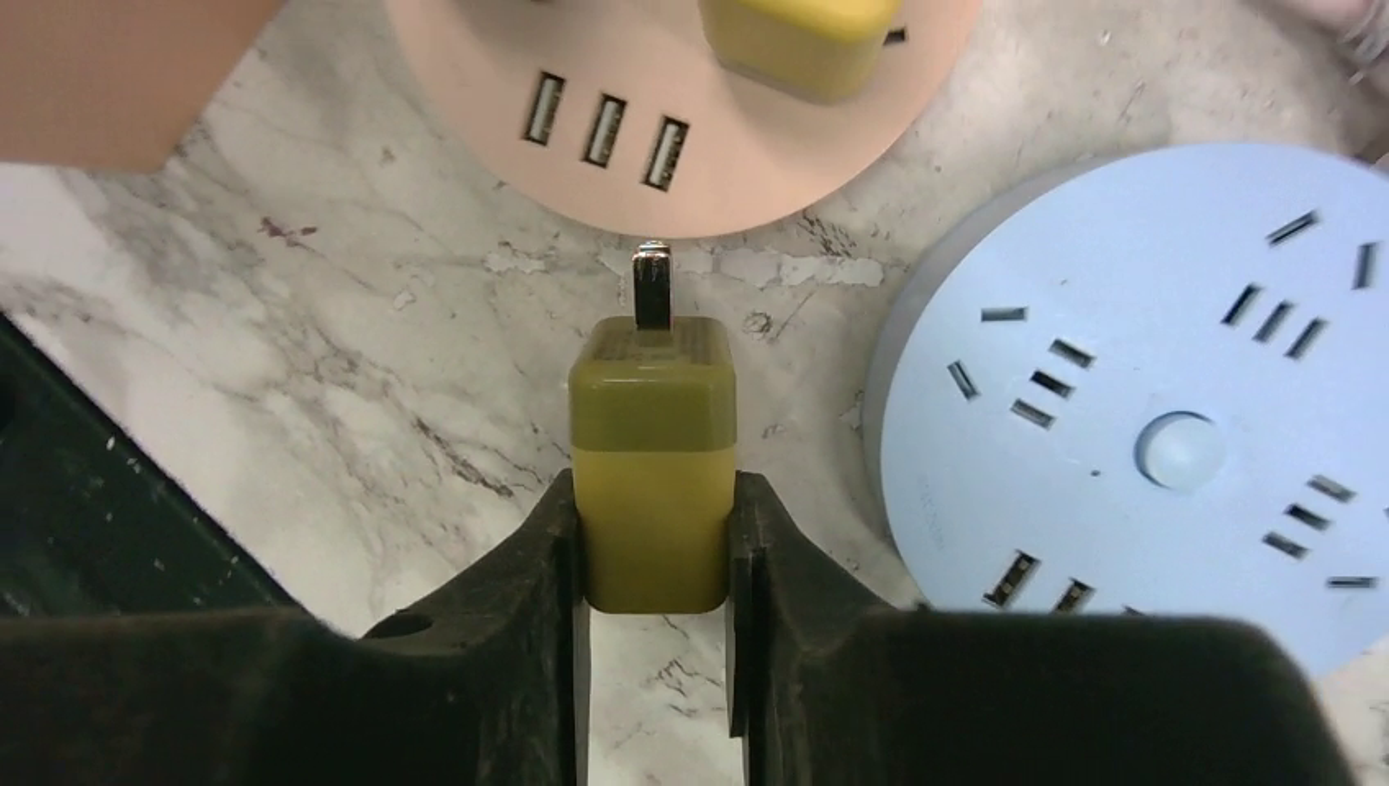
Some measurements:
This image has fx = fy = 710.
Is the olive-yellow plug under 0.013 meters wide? No
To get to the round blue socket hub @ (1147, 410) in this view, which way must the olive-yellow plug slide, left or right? Right
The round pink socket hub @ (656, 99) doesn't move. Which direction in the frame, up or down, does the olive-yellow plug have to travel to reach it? Up
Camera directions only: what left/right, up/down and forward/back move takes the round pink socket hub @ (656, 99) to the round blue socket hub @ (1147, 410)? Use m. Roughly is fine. Right: 0.09 meters, down: 0.06 meters and forward: 0.00 meters
